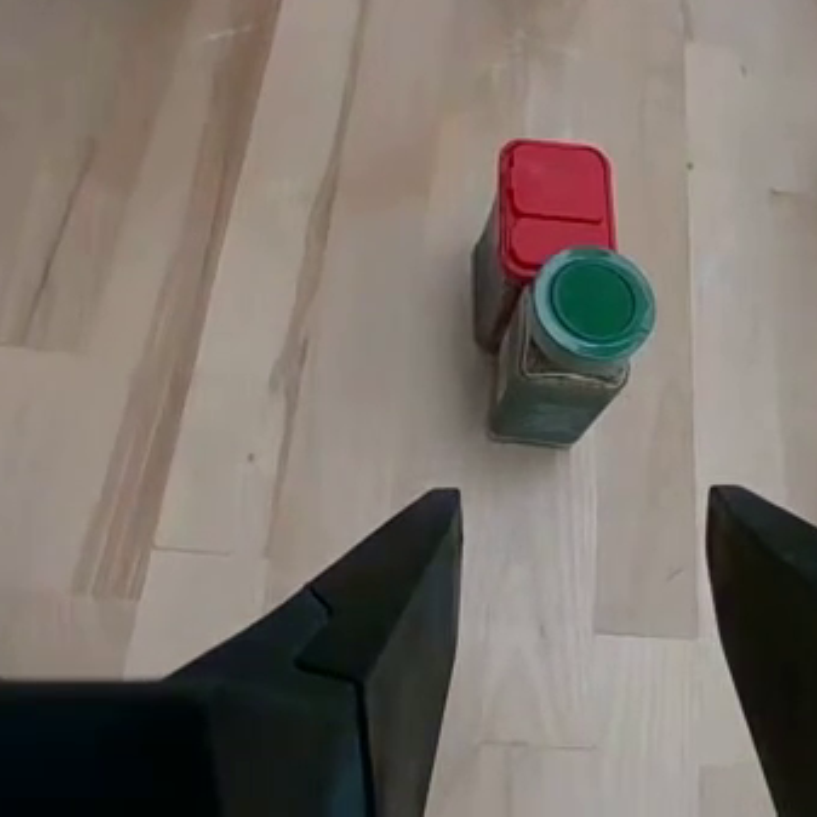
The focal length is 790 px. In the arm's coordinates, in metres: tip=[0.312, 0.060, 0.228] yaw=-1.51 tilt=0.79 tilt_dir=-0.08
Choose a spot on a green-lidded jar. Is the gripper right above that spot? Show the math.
Green-lidded jar: at (570, 330)
Where the gripper would land: (455, 659)
Error right in the picture ~ 0.029 m
Error up in the picture ~ 0.099 m
Picture right, in the arm's axes = (cos(yaw), sin(yaw)) = (cos(-1.51), sin(-1.51)) = (0.061, -0.998)
Picture up, in the arm's axes = (-sin(yaw), cos(yaw)) = (0.998, 0.061)
Move = error right * picture right + error up * picture up = 0.029 * (0.061, -0.998) + 0.099 * (0.998, 0.061) = (0.101, -0.023) m
Target = tip + move = (0.312, 0.060) + (0.101, -0.023) = (0.413, 0.037) m
Length of the move = sqrt(0.101**2 + (-0.023)**2) = 0.104 m
Lined up (within 0.02 m)? 0.104 >= 0.02, so no
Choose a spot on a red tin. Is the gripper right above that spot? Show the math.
Red tin: at (553, 200)
Where the gripper would land: (455, 659)
Error right in the picture ~ 0.029 m
Error up in the picture ~ 0.171 m
Picture right, in the arm's axes = (cos(yaw), sin(yaw)) = (cos(-1.51), sin(-1.51)) = (0.061, -0.998)
Picture up, in the arm's axes = (-sin(yaw), cos(yaw)) = (0.998, 0.061)
Move = error right * picture right + error up * picture up = 0.029 * (0.061, -0.998) + 0.171 * (0.998, 0.061) = (0.172, -0.019) m
Target = tip + move = (0.312, 0.060) + (0.172, -0.019) = (0.484, 0.041) m
Length of the move = sqrt(0.172**2 + (-0.019)**2) = 0.173 m
Lined up (within 0.02 m)? 0.173 >= 0.02, so no
